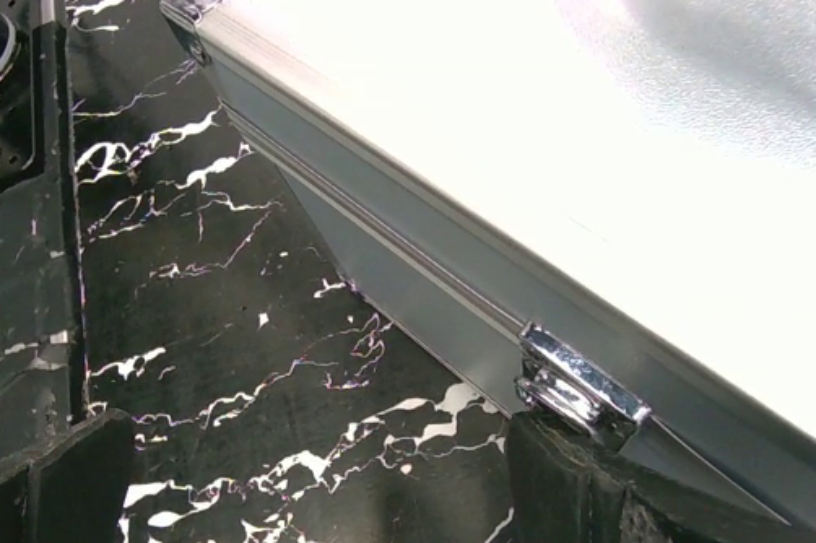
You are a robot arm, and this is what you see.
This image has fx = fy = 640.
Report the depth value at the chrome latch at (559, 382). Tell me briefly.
12.1 cm.
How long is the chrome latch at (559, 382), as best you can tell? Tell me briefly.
Roughly 2.4 cm at its longest.
